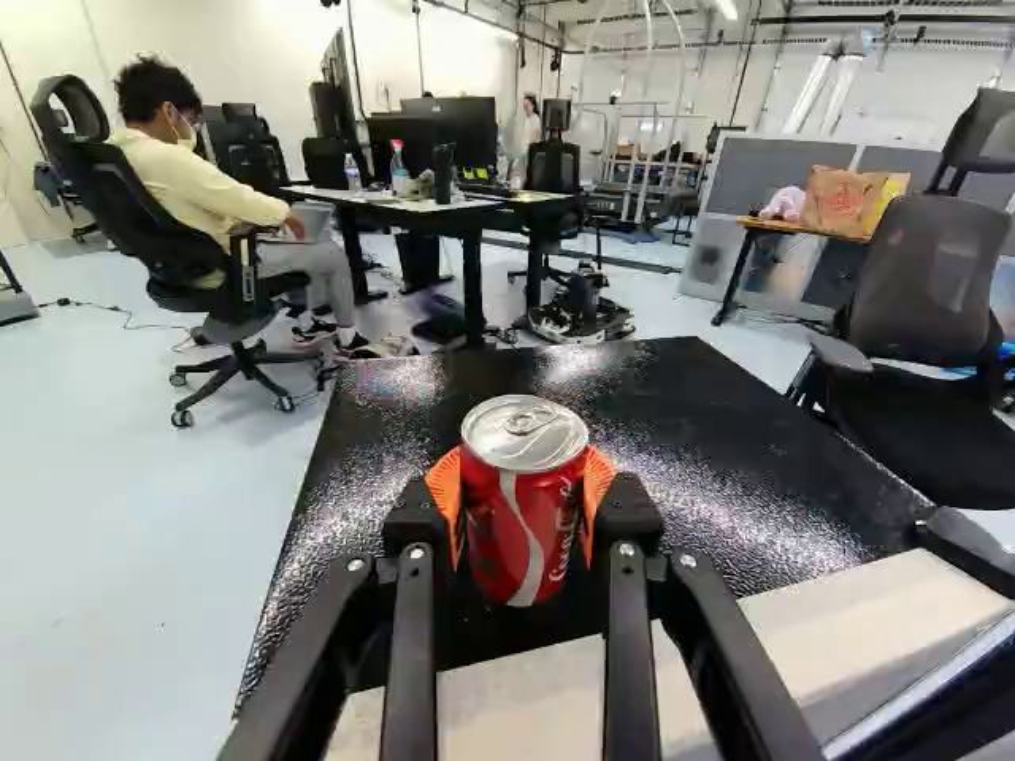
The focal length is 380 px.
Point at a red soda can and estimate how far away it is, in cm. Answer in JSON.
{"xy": [522, 514], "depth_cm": 16.3}
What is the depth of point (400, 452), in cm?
30.1
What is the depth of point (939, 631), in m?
0.20
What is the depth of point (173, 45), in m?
3.75
